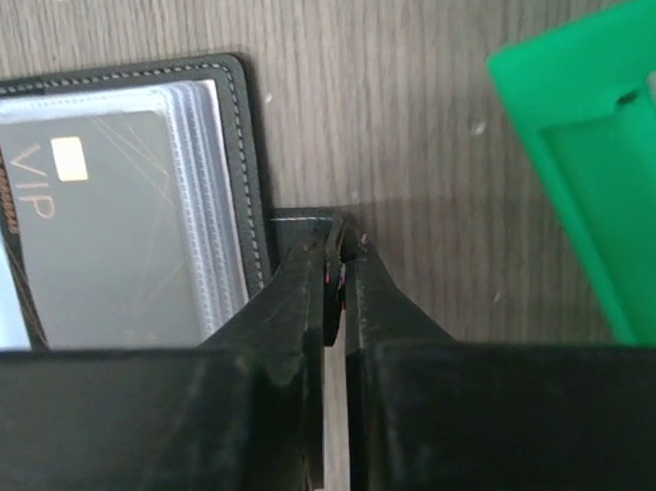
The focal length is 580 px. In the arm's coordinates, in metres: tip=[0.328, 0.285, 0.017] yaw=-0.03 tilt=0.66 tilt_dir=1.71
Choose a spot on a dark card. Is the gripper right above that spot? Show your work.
Dark card: pixel (82, 169)
Spot straight below the gripper: (341, 243)
Error right in the picture ~ -0.068 m
Error up in the picture ~ 0.020 m
Picture right, in the arm's axes = (cos(yaw), sin(yaw)) = (cos(-0.03), sin(-0.03)) = (1.000, -0.030)
Picture up, in the arm's axes = (-sin(yaw), cos(yaw)) = (0.030, 1.000)
Move = error right * picture right + error up * picture up = -0.068 * (1.000, -0.030) + 0.020 * (0.030, 1.000) = (-0.067, 0.022) m
Target = tip + move = (0.328, 0.285) + (-0.067, 0.022) = (0.261, 0.307) m
Length of the move = sqrt((-0.067)**2 + 0.022**2) = 0.071 m
Lined up (within 0.02 m)? 0.071 >= 0.02, so no
